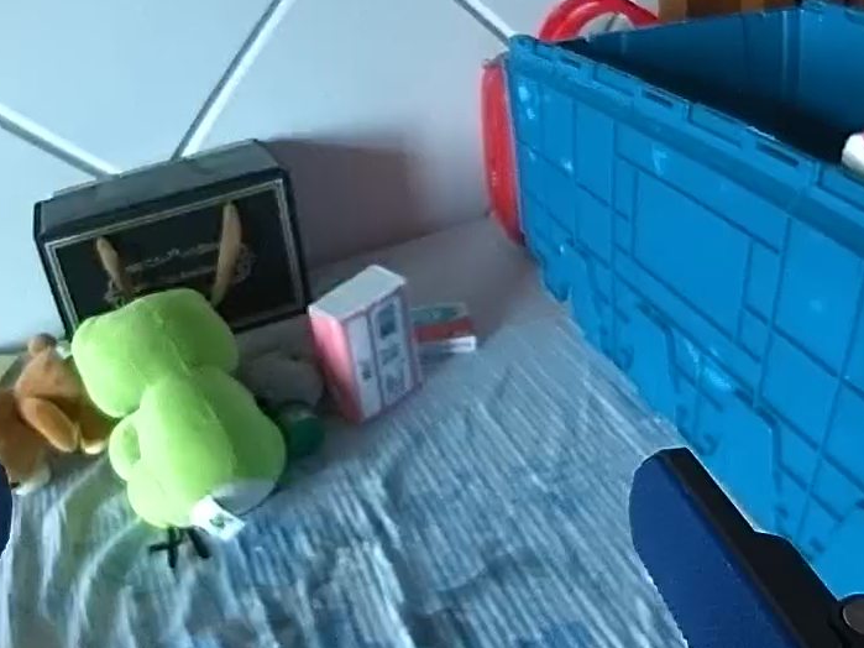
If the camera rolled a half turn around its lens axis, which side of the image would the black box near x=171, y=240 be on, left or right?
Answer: Right.
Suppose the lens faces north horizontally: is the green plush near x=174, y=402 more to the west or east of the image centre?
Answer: West.
